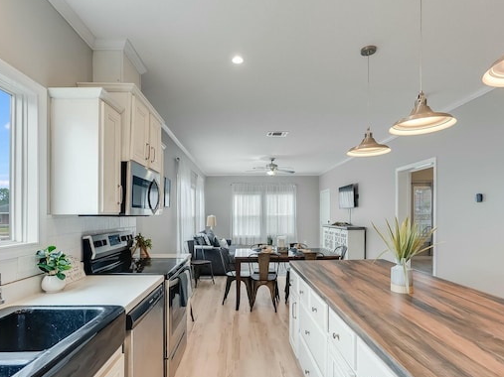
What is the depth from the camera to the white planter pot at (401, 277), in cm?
176.6
